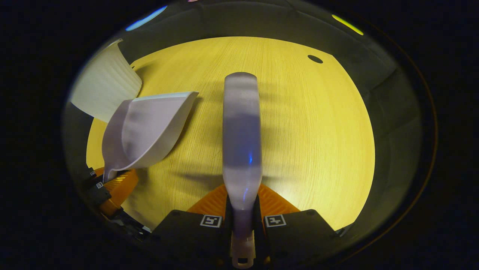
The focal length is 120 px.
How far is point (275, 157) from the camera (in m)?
0.159
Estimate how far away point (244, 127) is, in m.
0.098
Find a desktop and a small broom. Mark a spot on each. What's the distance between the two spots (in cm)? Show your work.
Desktop: at (318, 131), depth ≈ 16.6 cm
Small broom: at (241, 138), depth ≈ 9.7 cm
Gap in the image plane ≈ 12.8 cm
Depth gap = 16.6 − 9.7 = 6.9 cm
Distance = √(gap in the image plane² + depth gap²) = √(12.8² + 6.9²) = 14.5 cm
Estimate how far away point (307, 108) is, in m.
0.176
